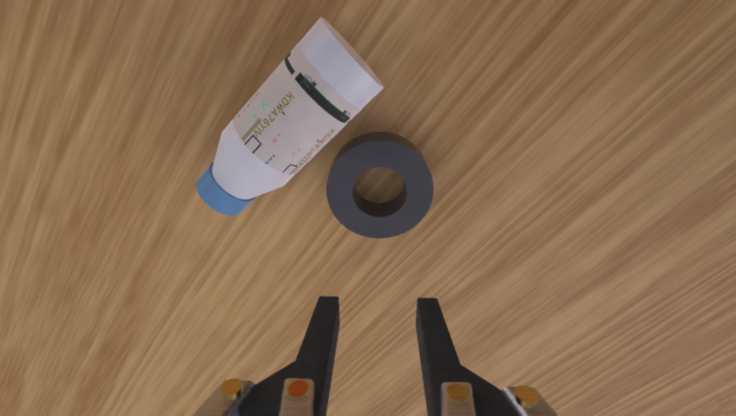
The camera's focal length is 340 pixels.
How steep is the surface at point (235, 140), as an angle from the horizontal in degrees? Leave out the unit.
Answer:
36
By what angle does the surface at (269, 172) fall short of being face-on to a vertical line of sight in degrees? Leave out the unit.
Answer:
27
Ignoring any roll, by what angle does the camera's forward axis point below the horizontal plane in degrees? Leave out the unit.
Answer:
63
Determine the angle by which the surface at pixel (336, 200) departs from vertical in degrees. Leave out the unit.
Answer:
90
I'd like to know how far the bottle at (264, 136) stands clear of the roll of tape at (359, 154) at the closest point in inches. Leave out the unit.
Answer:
0.4
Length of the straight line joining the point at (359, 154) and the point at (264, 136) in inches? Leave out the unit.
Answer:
2.1
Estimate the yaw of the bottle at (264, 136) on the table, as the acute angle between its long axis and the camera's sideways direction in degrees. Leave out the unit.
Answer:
44
